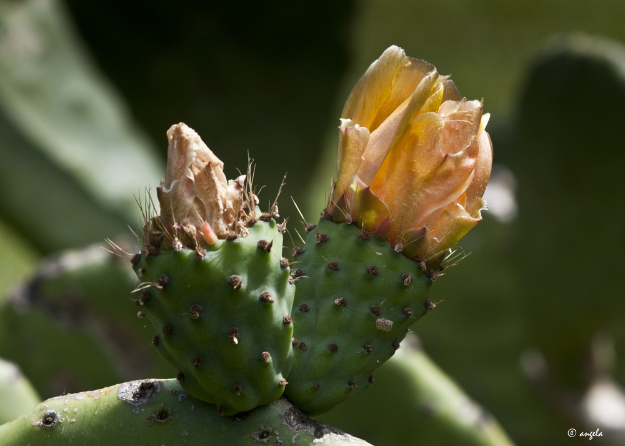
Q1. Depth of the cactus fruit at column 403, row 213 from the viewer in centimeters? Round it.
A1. 26

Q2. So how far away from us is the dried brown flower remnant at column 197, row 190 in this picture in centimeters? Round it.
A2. 24

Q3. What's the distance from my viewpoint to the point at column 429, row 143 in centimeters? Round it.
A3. 26

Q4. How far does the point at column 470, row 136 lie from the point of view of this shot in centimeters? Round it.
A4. 26

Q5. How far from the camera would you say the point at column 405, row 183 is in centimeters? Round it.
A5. 26

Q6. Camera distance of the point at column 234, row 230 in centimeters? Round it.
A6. 24

